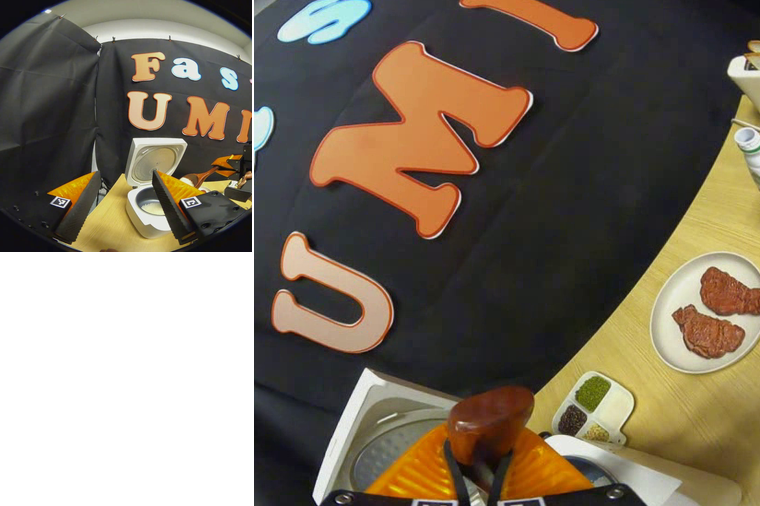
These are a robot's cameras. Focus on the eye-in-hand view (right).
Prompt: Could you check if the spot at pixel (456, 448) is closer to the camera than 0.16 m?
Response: Yes.

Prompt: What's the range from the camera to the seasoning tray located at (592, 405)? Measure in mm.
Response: 456 mm.

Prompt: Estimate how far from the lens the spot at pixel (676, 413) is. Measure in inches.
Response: 12.4 in.

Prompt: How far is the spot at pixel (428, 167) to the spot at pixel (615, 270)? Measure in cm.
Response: 45.0 cm.

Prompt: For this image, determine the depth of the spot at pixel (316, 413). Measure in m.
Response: 0.697 m.

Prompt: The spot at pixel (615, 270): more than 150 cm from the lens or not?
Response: No.

